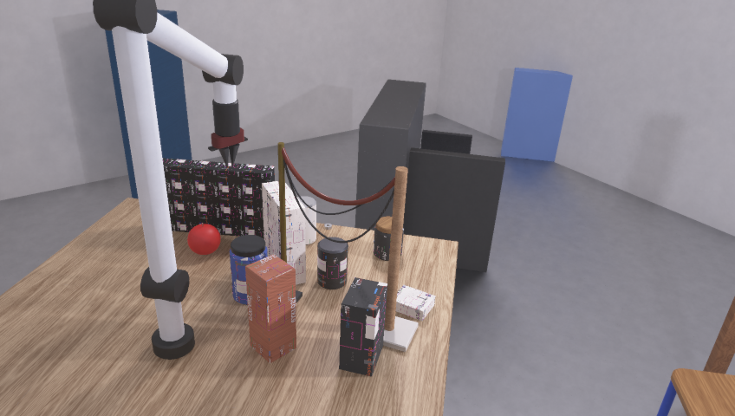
Of the box at pixel 217,195 and the spot at pixel 467,321, the one sitting further away is the spot at pixel 467,321.
The can at pixel 332,263 lies at roughly 1.34m from the camera.
The range from the camera to the spot at pixel 122,312 is 1.26m.
The camera's distance to the spot at pixel 366,318 comes out to 1.06m.
The depth of the spot at pixel 474,295 is 2.82m.
